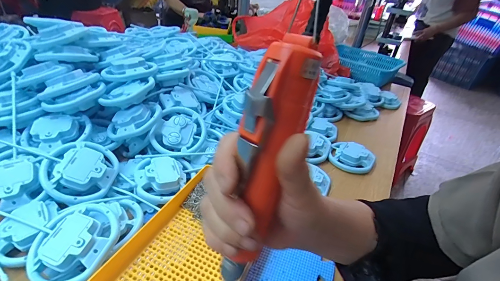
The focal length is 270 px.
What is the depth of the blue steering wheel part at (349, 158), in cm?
57.4
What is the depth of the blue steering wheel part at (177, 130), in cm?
50.8
